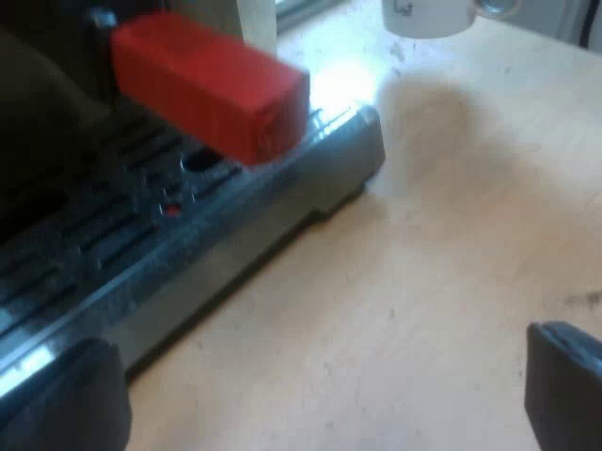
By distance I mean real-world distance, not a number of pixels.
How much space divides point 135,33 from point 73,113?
0.228 m

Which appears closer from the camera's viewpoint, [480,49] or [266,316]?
[266,316]

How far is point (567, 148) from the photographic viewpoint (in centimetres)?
44.2

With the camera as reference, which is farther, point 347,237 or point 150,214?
point 347,237

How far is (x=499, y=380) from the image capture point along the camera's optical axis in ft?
0.958

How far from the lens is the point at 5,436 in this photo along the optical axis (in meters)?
0.080

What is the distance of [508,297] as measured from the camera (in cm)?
33.2

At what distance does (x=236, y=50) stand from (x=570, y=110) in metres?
0.430

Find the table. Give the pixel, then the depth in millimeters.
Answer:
(451, 283), 339 millimeters

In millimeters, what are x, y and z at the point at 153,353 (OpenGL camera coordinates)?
(-80, -59, -297)

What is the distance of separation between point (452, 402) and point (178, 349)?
5.59 inches

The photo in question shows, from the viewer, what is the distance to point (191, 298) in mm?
286

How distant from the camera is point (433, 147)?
43.9 cm

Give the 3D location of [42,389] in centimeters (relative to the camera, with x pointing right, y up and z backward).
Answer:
(-4.3, -2.4, -9.4)

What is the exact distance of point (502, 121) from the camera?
1.533 feet

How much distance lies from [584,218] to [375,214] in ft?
0.457

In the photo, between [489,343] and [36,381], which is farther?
[489,343]

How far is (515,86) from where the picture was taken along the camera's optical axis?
0.509 m
